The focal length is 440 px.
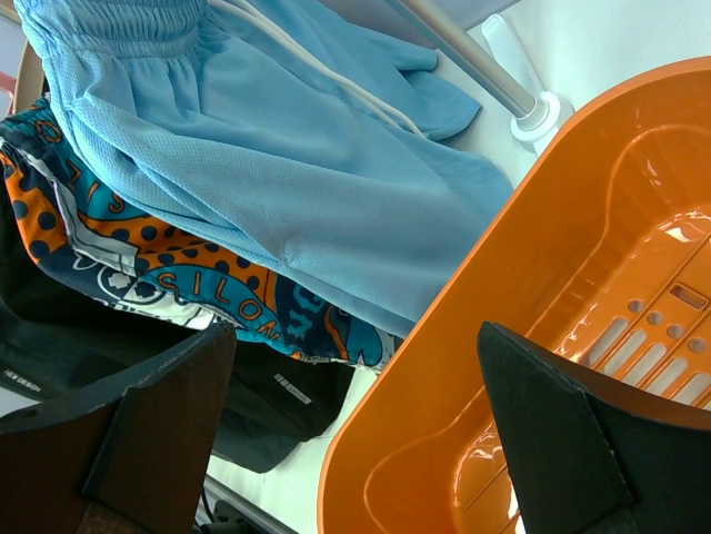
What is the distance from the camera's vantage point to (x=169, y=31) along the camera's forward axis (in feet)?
0.868

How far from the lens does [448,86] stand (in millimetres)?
570

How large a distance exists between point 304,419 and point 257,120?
386mm

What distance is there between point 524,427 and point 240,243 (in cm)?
19.1

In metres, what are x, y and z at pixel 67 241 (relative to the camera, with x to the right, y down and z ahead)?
(-0.203, -0.021, 0.298)

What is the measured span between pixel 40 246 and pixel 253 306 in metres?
0.154

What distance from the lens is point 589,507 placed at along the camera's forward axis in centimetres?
7.8

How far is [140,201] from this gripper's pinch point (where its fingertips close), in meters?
0.143

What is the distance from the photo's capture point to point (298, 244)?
10.18 inches

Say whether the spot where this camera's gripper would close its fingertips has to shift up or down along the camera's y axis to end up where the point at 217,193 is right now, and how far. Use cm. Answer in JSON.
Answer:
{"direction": "up", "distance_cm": 6.1}

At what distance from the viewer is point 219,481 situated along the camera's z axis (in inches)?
29.63

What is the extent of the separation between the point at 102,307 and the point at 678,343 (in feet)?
1.555

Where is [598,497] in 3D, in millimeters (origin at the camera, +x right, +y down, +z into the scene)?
(42, 40, 75)

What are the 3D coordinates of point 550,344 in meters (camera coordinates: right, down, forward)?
(0.162, 0.062, 0.369)

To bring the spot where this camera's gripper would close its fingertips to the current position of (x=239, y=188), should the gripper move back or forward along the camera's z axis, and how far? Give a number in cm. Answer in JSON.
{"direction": "forward", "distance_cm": 9.0}

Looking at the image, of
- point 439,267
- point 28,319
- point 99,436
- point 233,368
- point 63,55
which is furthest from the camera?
point 233,368

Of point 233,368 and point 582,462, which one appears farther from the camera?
point 233,368

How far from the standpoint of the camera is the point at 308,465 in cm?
59.1

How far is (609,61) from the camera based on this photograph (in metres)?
0.428

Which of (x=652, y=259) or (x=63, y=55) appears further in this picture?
(x=652, y=259)

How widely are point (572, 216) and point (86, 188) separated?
0.341m

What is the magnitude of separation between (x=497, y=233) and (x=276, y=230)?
0.139 metres

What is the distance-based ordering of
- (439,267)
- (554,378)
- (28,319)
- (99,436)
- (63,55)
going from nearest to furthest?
(99,436) → (554,378) → (63,55) → (439,267) → (28,319)

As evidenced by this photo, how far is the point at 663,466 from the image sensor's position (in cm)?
5.9

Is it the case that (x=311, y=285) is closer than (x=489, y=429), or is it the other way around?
(x=311, y=285)

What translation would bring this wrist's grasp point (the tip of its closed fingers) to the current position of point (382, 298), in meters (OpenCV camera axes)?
(0.017, -0.002, 0.140)

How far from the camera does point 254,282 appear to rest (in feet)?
1.213
